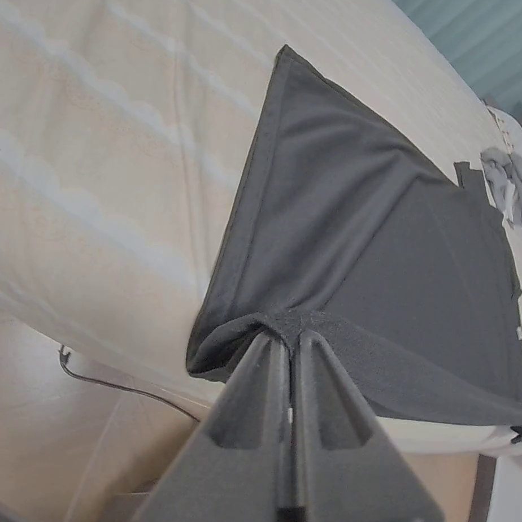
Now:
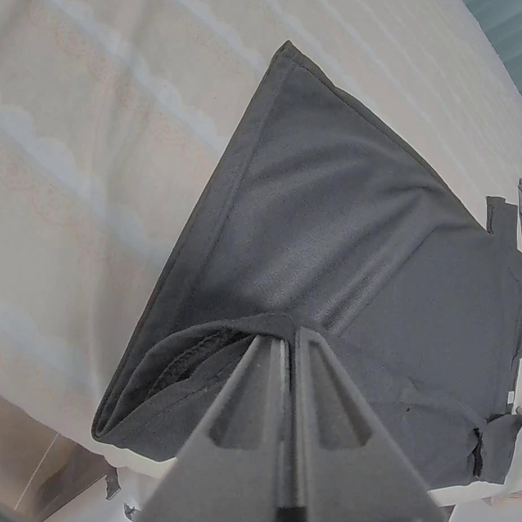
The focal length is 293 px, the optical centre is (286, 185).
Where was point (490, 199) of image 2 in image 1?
[456, 164]
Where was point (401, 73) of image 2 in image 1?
[365, 69]
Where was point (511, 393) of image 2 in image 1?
[518, 329]
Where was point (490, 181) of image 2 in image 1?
[454, 151]
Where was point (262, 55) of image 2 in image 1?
[268, 56]
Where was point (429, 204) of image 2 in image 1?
[407, 161]
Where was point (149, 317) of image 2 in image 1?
[233, 222]
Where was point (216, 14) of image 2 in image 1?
[231, 29]
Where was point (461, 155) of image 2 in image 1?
[425, 130]
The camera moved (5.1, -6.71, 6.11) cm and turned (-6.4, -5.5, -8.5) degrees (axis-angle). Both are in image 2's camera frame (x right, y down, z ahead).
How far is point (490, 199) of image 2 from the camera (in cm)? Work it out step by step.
Same point in image 1: (456, 164)
Lens distortion: too large to triangulate
Depth ≈ 42.5 cm
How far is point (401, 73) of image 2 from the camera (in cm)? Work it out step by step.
Same point in image 1: (365, 69)
Lens distortion: too large to triangulate
Depth ≈ 35.8 cm
